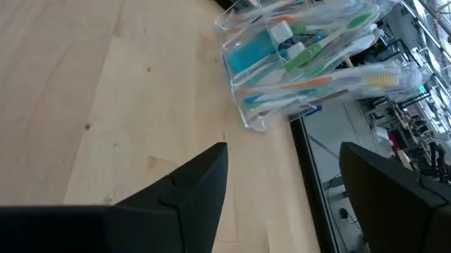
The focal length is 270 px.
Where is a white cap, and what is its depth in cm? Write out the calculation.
Position in the image: (281, 32)
Edge pixels: (272, 37), (289, 27)
Apparent size = sqrt((289 - 272)^2 + (37 - 27)^2) = 20 px
Physical size ≈ 2.4 cm
Depth = focal length * physical size / apparent size = 270 * 2.4 / 20 = 32.4 cm
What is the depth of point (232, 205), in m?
0.247
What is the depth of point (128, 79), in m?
0.216
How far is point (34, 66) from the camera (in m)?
0.161
